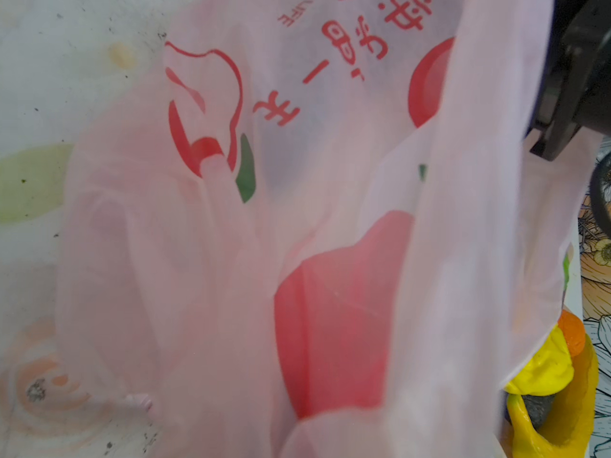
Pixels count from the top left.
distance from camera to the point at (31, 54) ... 127 mm
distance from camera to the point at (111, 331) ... 140 mm
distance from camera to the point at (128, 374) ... 141 mm
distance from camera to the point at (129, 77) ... 152 mm
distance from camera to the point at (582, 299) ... 734 mm
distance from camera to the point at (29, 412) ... 120 mm
